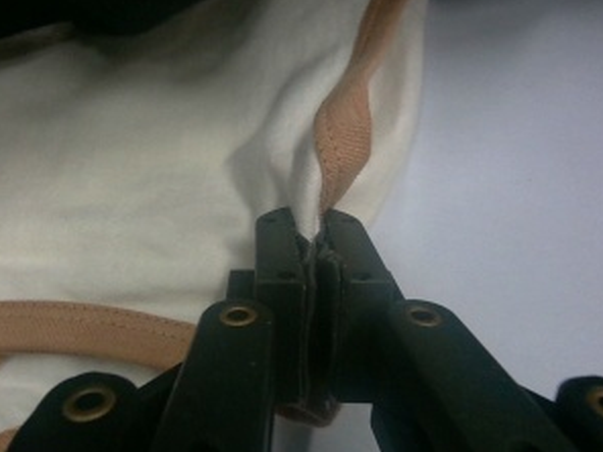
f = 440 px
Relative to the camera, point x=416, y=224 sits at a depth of 0.123 m.
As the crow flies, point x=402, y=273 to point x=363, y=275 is 0.039 m.
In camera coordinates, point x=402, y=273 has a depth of 0.117 m.
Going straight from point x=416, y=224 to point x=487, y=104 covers 0.051 m.
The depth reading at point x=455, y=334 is 0.069 m.
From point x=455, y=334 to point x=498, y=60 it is 0.118 m.
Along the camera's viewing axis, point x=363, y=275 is 0.080 m out.
